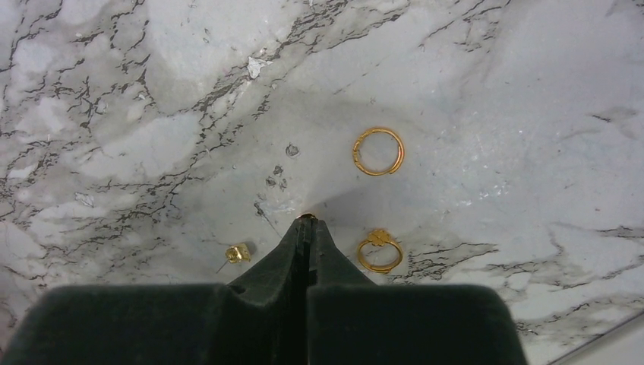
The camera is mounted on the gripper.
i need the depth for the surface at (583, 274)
14.5 cm
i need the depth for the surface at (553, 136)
12.5 cm
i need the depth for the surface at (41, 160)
17.1 cm
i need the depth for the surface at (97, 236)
18.5 cm
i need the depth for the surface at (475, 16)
11.5 cm
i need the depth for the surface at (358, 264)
16.3 cm
